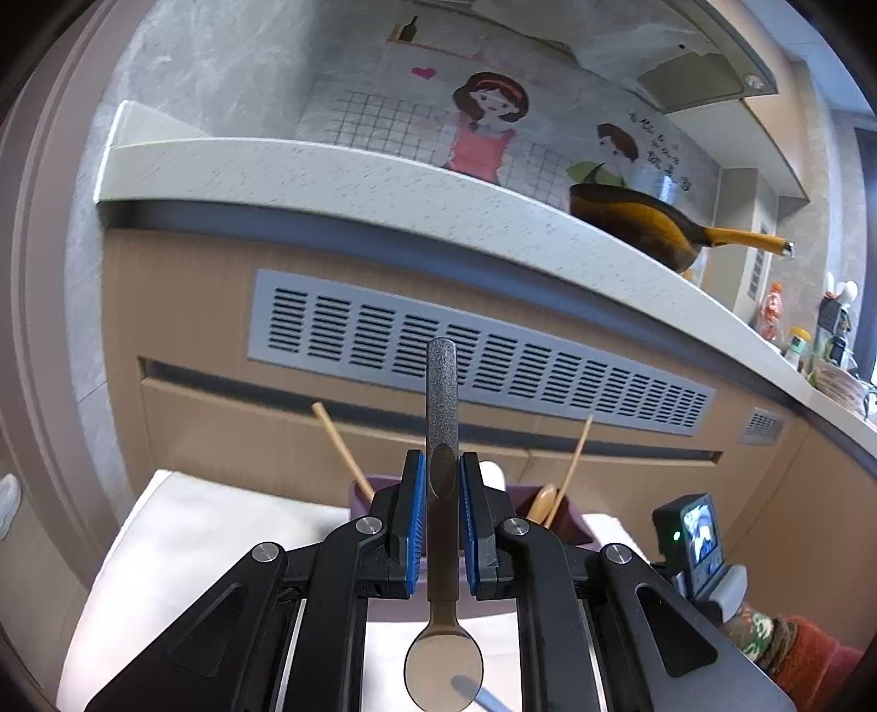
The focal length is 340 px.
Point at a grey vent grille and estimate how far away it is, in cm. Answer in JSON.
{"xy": [312, 325], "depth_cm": 26.7}
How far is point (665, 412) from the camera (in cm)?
37.1
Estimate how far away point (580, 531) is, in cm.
23.7
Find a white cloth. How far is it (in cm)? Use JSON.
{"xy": [187, 527], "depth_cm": 22.1}
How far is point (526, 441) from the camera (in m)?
0.359
